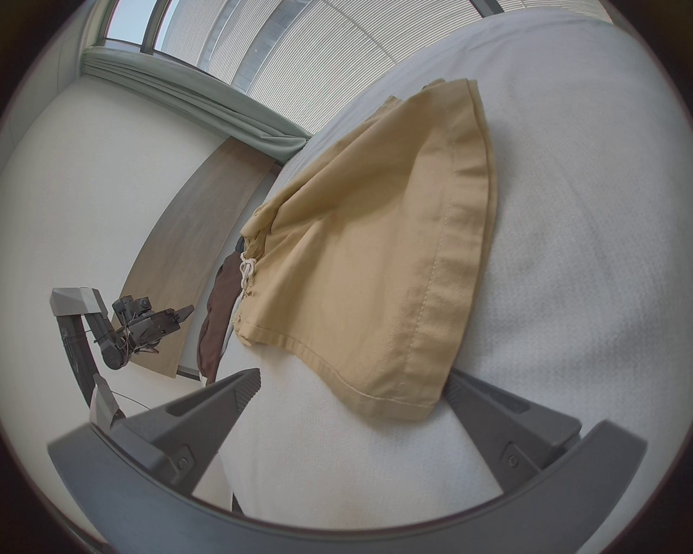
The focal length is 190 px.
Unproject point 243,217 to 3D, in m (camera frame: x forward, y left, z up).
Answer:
(0.988, 0.596, 0.357)

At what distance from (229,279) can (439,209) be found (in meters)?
0.542

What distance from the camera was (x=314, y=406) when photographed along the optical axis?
0.372ft

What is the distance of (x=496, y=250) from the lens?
72mm

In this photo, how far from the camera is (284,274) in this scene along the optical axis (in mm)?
189

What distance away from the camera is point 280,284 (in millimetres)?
185

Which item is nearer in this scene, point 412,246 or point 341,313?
point 412,246

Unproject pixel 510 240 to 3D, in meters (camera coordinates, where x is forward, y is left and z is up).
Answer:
(0.066, -0.075, 0.017)

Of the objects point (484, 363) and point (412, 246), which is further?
point (412, 246)

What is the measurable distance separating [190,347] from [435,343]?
1068mm

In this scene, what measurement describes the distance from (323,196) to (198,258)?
0.953m

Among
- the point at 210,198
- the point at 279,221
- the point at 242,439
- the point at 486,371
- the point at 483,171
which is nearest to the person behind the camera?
the point at 486,371

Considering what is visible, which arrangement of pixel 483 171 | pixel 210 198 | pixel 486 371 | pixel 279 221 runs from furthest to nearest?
pixel 210 198 > pixel 279 221 > pixel 483 171 > pixel 486 371

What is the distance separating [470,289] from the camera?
71 millimetres

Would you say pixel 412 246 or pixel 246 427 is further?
pixel 246 427

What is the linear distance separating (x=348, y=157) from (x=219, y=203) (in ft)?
3.574

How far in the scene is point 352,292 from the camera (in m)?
0.137

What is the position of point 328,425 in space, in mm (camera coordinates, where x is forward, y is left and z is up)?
(97, 10, -91)

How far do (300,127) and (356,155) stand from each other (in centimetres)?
120.8

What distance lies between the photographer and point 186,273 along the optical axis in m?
0.761

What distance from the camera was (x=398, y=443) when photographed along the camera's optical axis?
0.065m

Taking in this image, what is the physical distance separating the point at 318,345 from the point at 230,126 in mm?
1414

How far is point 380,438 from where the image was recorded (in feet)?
0.236
